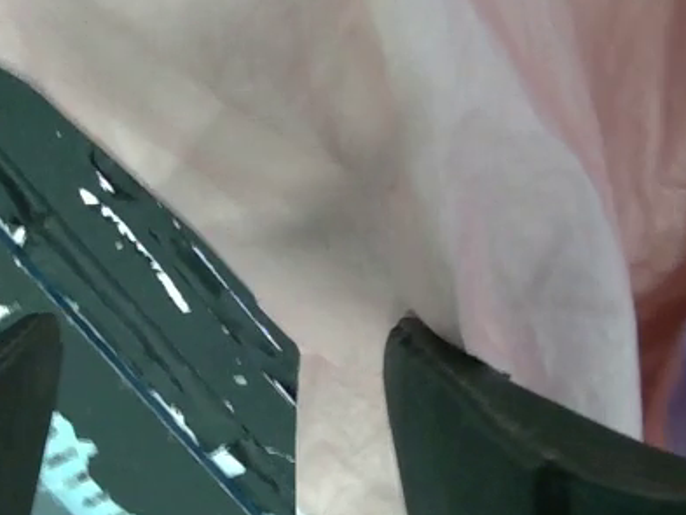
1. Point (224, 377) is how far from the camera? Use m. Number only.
0.245
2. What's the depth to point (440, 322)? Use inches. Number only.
5.7
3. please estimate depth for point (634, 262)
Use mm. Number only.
198
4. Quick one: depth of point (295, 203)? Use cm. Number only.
17.2
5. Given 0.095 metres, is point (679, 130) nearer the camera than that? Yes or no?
No
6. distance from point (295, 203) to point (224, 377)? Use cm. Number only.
9.4
